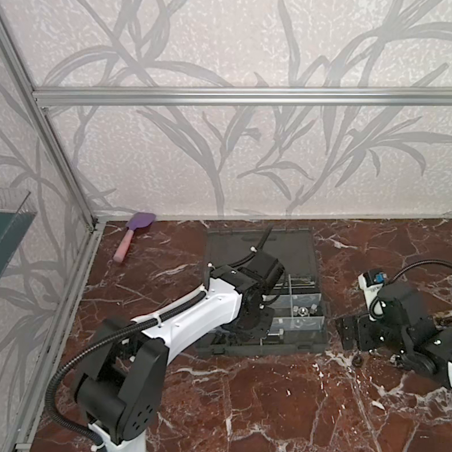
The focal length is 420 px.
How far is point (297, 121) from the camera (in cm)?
104.6
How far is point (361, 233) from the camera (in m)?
1.215
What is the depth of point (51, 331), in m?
1.058
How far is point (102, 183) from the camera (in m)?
1.184
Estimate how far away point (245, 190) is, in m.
1.213
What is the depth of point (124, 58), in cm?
91.5
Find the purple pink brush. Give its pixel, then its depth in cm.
(141, 218), 125.5 cm
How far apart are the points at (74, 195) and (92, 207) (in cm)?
9.0
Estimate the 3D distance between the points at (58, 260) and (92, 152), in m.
0.299
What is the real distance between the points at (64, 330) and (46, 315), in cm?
7.6
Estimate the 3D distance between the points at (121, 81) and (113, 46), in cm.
7.8
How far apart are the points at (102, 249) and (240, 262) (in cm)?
58.3
